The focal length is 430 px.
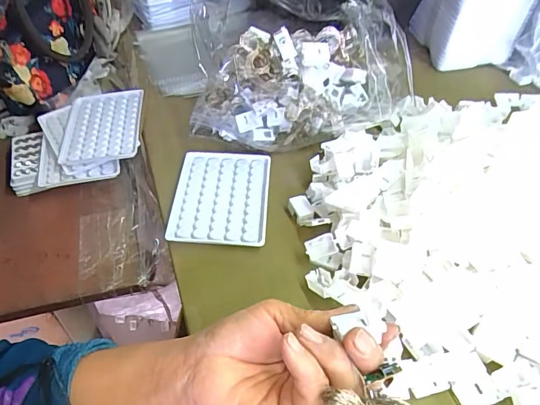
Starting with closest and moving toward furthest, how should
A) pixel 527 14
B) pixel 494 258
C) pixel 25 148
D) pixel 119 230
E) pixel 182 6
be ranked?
1. pixel 494 258
2. pixel 119 230
3. pixel 25 148
4. pixel 527 14
5. pixel 182 6

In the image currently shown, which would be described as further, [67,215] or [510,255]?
[67,215]

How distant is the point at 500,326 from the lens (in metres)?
0.335

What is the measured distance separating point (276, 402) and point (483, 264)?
0.668 ft

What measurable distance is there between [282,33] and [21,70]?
342 mm

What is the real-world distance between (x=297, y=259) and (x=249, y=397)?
16.3cm

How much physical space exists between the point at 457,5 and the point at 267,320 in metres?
0.493

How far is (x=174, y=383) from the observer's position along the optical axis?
257 millimetres

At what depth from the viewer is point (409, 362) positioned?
318mm

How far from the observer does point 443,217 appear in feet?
1.206

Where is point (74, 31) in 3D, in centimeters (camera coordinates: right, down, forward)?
(-27.9, -23.9, 60.8)

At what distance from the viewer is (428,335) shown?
0.333 metres

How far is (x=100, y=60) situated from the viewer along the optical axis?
0.659 meters

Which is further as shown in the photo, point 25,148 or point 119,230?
point 25,148

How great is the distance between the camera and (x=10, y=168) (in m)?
0.504

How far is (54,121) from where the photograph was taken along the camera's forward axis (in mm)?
544

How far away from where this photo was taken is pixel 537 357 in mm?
326

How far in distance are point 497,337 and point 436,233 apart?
0.089 metres

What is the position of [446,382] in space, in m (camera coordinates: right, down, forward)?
(0.125, 0.130, 0.313)

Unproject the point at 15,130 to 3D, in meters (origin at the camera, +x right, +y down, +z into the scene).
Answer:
(-0.359, -0.101, 0.580)

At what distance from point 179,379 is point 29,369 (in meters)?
0.125

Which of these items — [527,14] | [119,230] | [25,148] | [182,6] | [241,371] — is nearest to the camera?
[241,371]

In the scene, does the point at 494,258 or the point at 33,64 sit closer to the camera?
the point at 494,258
